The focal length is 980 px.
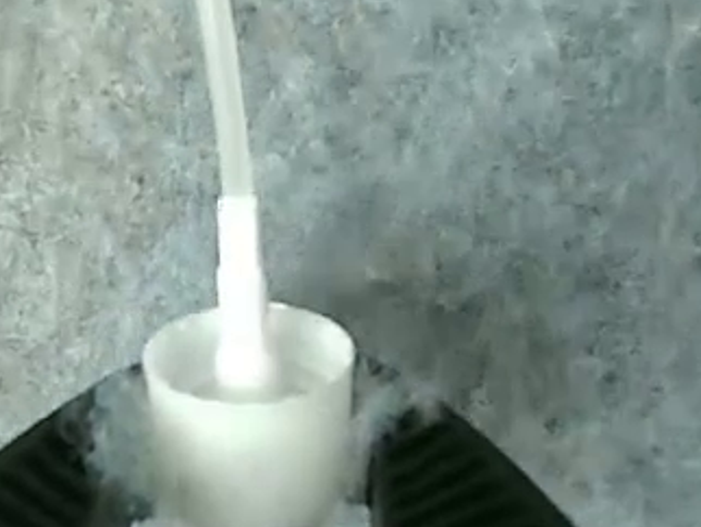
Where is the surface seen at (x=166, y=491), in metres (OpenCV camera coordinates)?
(-0.022, 0.028, 0.119)

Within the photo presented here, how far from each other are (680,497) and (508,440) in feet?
0.107

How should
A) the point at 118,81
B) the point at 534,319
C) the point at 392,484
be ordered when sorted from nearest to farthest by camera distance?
the point at 392,484, the point at 118,81, the point at 534,319

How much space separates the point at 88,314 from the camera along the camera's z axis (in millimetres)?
148

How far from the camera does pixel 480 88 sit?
5.59 inches

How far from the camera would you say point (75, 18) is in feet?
0.425

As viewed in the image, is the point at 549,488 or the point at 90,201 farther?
the point at 549,488

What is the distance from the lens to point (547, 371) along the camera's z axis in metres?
0.163

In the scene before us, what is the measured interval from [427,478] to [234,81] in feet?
0.197

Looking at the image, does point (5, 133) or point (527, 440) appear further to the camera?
point (527, 440)

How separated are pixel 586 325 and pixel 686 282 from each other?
1.6cm

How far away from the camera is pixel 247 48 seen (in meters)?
0.134

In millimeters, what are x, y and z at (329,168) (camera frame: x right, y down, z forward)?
(-3, -14, 144)

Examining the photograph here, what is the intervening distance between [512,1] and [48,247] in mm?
75

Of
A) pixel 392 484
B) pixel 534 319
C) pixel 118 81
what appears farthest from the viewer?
pixel 534 319

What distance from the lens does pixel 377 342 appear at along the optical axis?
0.514 ft

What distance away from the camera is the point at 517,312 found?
0.517 feet

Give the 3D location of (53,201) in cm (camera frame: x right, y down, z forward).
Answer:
(-4.3, -0.9, 14.0)

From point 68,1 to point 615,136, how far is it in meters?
0.080

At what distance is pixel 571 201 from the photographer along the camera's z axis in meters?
0.151

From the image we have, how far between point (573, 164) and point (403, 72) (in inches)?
1.15

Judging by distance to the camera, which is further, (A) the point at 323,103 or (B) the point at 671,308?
(B) the point at 671,308

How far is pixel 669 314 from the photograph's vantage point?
0.161 meters
